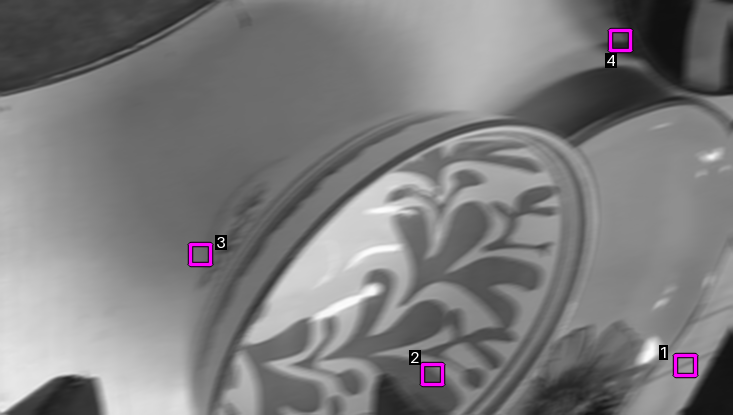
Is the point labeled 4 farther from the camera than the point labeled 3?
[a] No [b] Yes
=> [b] Yes
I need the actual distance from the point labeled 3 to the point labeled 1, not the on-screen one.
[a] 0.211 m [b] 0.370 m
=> [b] 0.370 m
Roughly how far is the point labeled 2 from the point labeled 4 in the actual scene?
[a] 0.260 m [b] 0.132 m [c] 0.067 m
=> [b] 0.132 m
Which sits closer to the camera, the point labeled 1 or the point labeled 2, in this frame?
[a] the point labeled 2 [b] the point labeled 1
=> [a] the point labeled 2
